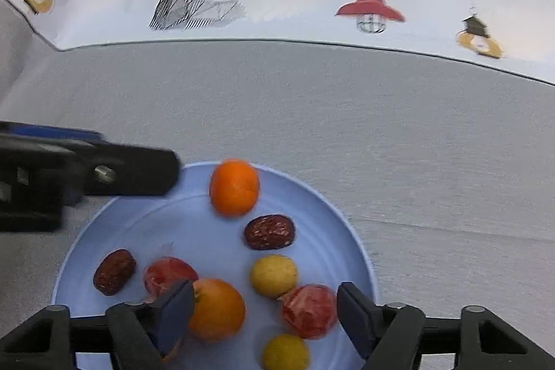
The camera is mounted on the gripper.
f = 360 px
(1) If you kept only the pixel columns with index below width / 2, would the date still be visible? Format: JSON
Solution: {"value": "yes"}
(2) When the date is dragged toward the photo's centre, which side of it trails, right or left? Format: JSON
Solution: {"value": "left"}
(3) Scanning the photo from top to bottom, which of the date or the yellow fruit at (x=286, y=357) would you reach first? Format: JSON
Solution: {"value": "the date"}
